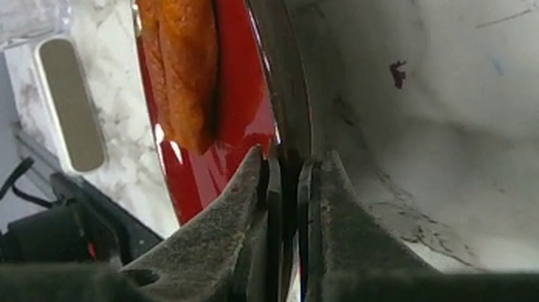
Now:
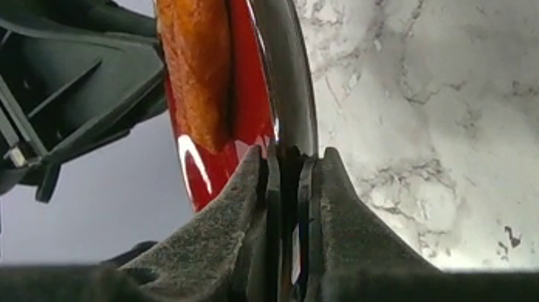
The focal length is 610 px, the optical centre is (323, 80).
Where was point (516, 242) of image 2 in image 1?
hidden
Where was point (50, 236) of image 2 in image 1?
out of view
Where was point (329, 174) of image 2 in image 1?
on the gripper
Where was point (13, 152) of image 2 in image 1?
out of view
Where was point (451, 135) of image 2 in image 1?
hidden
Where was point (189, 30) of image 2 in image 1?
moved
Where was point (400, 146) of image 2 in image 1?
hidden
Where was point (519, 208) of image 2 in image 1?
hidden
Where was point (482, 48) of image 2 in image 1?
out of view
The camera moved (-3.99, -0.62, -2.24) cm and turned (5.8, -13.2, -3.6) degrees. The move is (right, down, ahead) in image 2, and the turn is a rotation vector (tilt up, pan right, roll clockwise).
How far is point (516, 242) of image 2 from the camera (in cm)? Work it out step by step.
Match in image 1: hidden, so can't triangulate
Estimated depth ≈ 26.3 cm
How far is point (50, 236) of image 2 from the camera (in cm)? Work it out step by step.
Match in image 1: out of view, so can't triangulate
Estimated depth ≈ 79.0 cm
